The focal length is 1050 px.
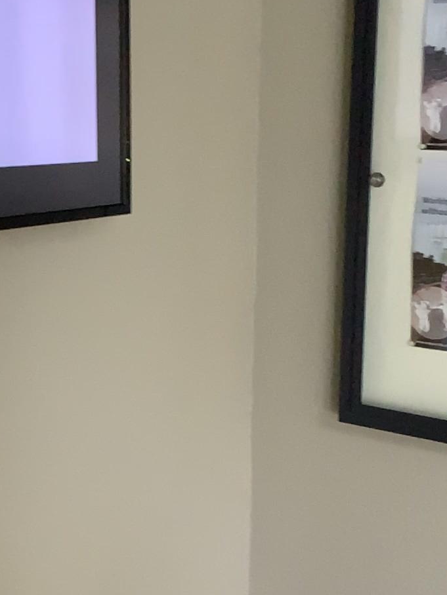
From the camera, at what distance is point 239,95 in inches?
94.2

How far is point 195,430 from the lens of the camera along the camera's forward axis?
2420mm

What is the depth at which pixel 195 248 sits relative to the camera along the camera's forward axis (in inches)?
92.0

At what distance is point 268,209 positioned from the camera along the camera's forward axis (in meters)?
2.44

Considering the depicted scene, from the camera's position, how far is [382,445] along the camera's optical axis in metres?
2.41

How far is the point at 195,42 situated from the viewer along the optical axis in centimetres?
224

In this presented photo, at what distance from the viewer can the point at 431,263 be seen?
2275 mm

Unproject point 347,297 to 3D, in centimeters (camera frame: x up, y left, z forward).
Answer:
(0, -29, 241)

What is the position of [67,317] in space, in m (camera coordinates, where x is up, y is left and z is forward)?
(-0.04, 0.30, 1.99)

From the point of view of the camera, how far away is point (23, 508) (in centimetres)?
195

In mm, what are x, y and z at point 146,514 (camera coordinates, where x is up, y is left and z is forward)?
(-475, 170, 2289)

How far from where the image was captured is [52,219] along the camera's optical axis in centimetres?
185
